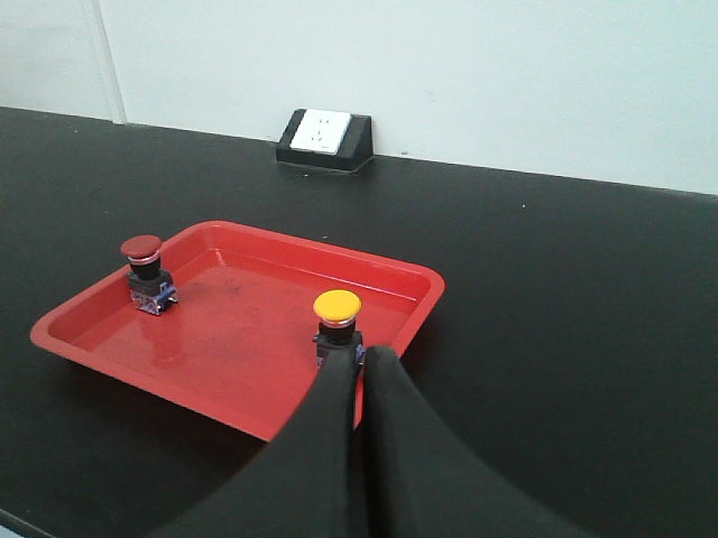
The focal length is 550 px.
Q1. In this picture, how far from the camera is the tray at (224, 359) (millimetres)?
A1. 513 millimetres, roughly.

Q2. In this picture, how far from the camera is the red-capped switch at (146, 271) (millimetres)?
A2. 556 millimetres, roughly.

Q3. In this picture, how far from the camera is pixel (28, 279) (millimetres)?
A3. 654 millimetres, roughly.

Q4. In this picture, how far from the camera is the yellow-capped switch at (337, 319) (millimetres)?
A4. 446 millimetres, roughly.

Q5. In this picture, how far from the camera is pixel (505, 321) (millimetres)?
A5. 557 millimetres, roughly.

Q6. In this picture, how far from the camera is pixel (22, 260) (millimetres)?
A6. 695 millimetres, roughly.

